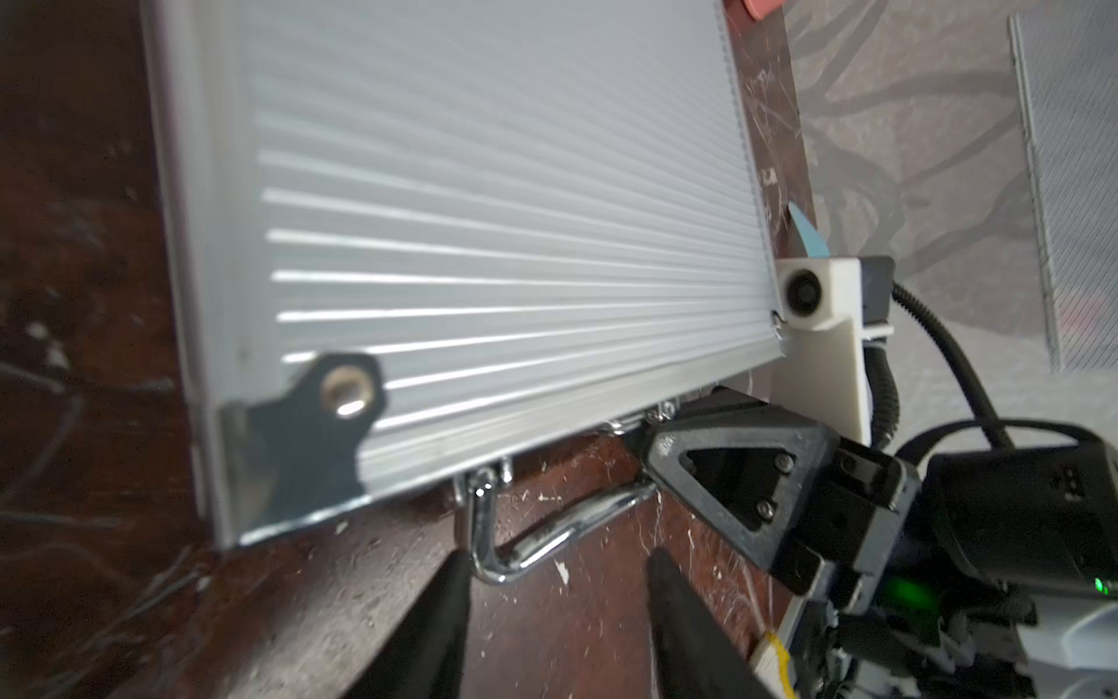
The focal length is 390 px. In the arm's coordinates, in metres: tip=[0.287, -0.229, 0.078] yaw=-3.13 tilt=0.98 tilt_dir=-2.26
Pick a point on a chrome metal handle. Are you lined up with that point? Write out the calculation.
Chrome metal handle: at (506, 561)
Spot straight below the gripper: (448, 532)
Gap right in the picture ≈ 0.026 m
Gap up in the picture ≈ -0.013 m
Picture right, in the arm's axes = (cos(yaw), sin(yaw)) = (cos(-3.13), sin(-3.13)) = (-1.000, -0.012)
Picture up, in the arm's axes = (-sin(yaw), cos(yaw)) = (0.012, -1.000)
Move = gap right × picture right + gap up × picture up = 0.026 × (-1.000, -0.012) + (-0.013) × (0.012, -1.000) = (-0.026, 0.013) m
Target = tip + move = (0.287, -0.229) + (-0.026, 0.013) = (0.261, -0.216) m
Length of the move = √((-0.026)² + 0.013²) = 0.029 m
Lined up (within 0.02 m)? 0.029 ≥ 0.02, so no
